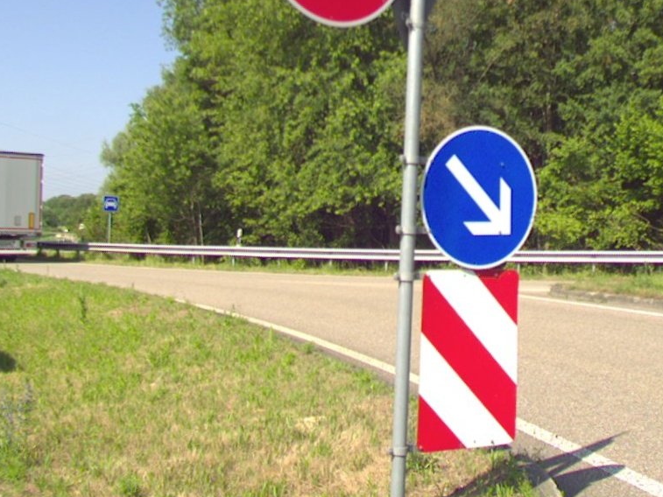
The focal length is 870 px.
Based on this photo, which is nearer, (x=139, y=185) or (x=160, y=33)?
(x=139, y=185)

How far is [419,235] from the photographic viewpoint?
3489cm

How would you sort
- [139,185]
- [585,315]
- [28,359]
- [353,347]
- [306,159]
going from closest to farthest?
[28,359] < [353,347] < [585,315] < [306,159] < [139,185]

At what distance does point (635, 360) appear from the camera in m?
8.51

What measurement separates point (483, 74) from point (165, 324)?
28.7 meters

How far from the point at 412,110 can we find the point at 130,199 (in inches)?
766

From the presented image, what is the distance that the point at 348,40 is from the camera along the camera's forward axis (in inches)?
1260

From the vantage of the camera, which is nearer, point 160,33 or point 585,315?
point 585,315

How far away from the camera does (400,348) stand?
964 cm

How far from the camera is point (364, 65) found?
34633 millimetres

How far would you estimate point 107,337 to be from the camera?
985 centimetres

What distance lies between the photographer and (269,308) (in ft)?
47.4

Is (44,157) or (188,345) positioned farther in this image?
(44,157)

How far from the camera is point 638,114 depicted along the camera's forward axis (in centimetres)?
3125

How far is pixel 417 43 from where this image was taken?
3384cm

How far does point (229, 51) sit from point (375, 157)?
37.3 feet

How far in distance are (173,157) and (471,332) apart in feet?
99.5

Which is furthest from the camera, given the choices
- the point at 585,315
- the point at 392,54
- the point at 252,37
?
the point at 392,54

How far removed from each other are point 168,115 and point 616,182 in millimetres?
19566

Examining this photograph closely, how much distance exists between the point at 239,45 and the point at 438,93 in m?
14.0

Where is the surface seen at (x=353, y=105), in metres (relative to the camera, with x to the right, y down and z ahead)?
(0.82, -5.01, 31.13)

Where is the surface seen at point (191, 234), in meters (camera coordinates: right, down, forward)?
(-6.61, -0.63, 41.89)

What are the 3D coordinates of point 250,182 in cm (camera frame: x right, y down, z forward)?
(-356, -288, 3916)
